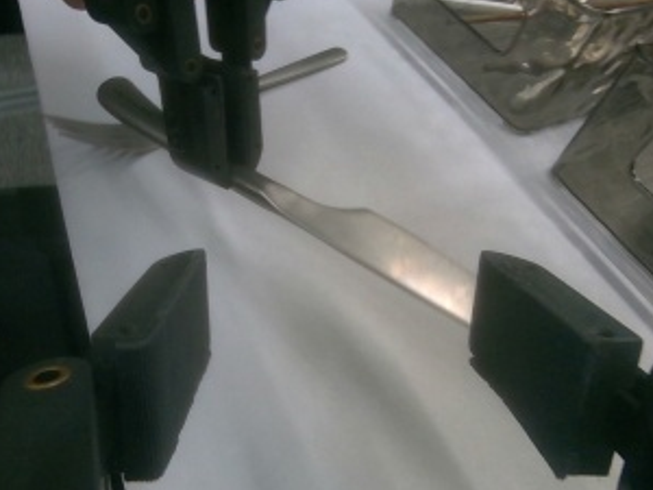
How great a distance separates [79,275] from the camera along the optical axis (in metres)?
0.189

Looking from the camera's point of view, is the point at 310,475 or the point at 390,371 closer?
the point at 310,475

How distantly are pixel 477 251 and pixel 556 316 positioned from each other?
161mm

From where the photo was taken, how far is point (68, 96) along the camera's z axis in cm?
24.9

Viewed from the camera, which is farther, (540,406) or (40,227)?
(40,227)

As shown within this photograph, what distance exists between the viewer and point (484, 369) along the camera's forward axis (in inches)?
3.83

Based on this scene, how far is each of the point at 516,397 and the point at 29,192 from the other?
36.6 cm

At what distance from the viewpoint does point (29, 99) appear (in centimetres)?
110.7

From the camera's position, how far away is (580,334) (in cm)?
7.2

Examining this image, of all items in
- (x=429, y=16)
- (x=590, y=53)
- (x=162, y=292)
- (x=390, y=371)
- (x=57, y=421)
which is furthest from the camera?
(x=429, y=16)

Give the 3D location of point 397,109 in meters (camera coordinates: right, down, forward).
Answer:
(0.042, -0.081, 0.290)

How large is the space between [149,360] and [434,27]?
0.320m

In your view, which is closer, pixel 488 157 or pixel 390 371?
pixel 390 371

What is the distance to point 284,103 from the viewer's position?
275 millimetres

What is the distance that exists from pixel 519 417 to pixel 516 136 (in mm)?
241

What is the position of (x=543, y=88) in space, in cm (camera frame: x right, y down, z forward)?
(11.9, -8.7, 26.9)

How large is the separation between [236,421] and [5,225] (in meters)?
0.234

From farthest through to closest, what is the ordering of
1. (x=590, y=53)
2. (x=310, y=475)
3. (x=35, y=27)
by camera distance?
(x=35, y=27), (x=590, y=53), (x=310, y=475)

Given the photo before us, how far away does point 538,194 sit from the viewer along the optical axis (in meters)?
0.265

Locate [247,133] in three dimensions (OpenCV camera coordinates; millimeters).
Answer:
(-30, -42, 177)

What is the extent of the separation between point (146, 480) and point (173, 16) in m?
0.120

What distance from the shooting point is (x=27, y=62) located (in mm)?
1177

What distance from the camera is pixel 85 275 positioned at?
7.46 inches
